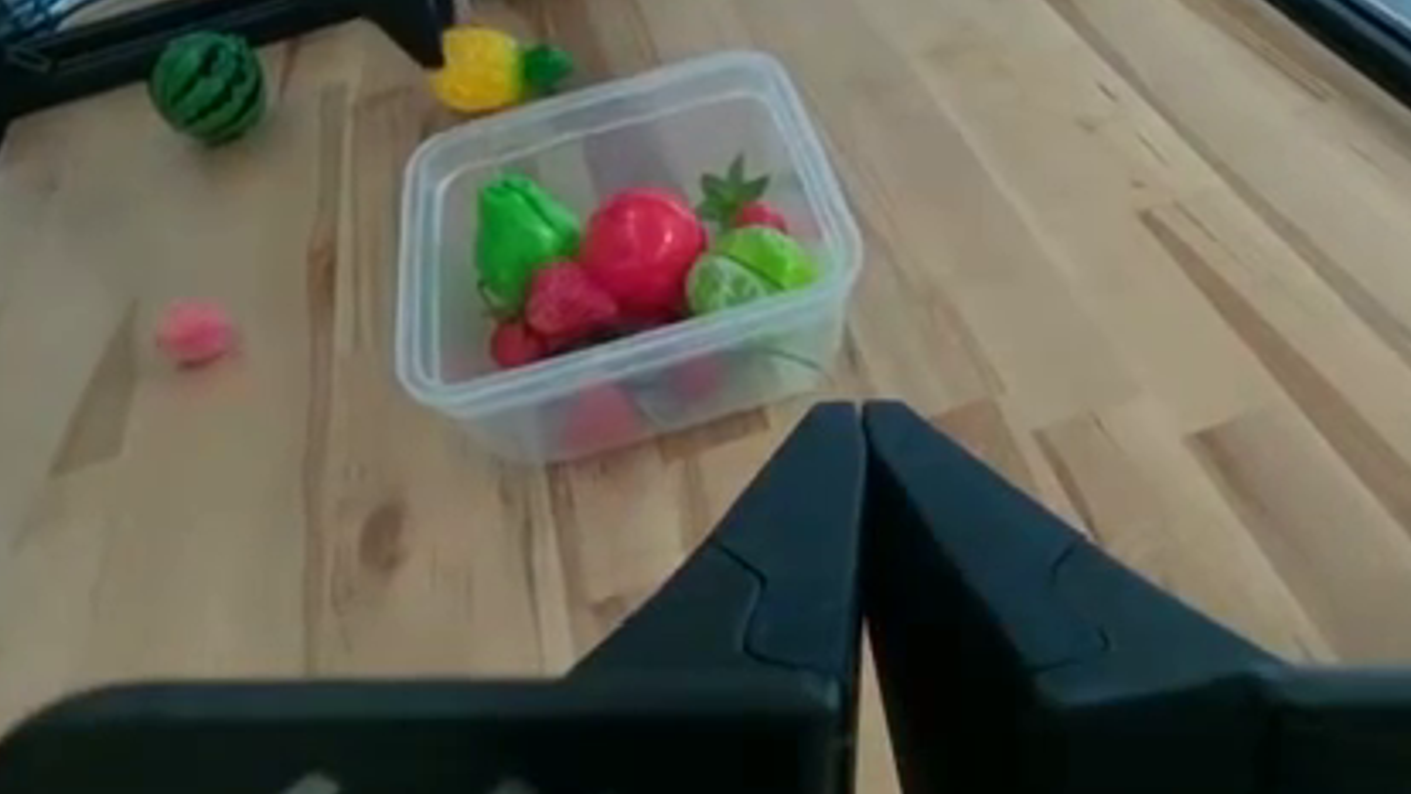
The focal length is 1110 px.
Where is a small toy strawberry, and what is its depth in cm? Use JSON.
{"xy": [731, 206], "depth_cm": 49.6}
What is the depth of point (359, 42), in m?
0.70
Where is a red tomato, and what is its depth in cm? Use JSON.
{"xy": [642, 250], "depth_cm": 44.0}
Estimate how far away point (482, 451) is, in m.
0.43
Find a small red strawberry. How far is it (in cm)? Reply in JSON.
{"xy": [574, 311], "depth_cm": 44.2}
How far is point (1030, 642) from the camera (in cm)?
6.1
